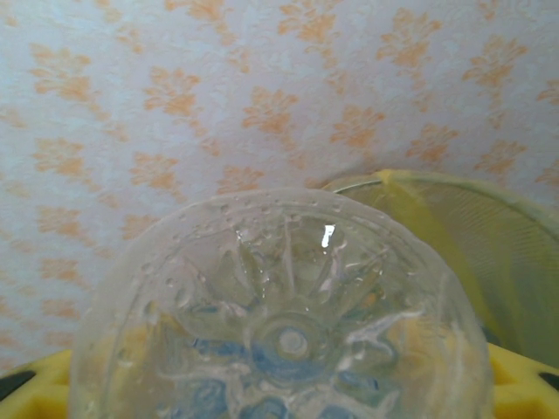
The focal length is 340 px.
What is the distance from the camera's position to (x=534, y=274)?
223mm

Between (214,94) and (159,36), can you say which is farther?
(214,94)

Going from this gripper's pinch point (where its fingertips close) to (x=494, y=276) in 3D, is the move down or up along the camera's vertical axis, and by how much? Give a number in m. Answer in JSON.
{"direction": "down", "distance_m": 0.021}

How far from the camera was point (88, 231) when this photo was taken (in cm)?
42.0

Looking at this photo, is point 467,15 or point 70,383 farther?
point 467,15

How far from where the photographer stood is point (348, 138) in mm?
368

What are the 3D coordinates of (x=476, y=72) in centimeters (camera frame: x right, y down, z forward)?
(19.0, -13.1, 33.2)

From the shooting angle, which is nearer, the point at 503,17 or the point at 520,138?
the point at 503,17

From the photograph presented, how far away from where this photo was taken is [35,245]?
0.427 meters

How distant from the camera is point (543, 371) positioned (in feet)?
0.209

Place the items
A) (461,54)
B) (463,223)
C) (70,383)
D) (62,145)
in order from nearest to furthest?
(70,383)
(463,223)
(461,54)
(62,145)

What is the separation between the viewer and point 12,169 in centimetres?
35.6

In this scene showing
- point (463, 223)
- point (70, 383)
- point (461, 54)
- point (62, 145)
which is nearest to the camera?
point (70, 383)

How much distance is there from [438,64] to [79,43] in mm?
322

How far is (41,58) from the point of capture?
29.0 centimetres

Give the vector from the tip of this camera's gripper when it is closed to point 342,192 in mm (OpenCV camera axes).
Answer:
(54, -48, 219)

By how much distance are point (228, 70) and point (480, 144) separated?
11.50 inches

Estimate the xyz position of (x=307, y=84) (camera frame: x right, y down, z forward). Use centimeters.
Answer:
(2.3, -11.7, 32.5)

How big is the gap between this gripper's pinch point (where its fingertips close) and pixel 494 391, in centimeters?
5.0

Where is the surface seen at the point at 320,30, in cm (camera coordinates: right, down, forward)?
(3.2, -15.3, 29.5)

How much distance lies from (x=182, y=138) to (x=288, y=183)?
0.129 meters

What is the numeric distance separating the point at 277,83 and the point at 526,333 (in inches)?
11.86

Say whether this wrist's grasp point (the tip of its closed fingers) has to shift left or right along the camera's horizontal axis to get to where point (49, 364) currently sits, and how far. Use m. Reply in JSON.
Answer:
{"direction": "left", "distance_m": 0.046}

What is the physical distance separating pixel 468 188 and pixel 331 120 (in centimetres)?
15.5

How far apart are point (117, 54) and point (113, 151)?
0.331ft

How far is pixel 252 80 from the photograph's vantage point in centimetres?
31.9

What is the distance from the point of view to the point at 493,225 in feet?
0.799
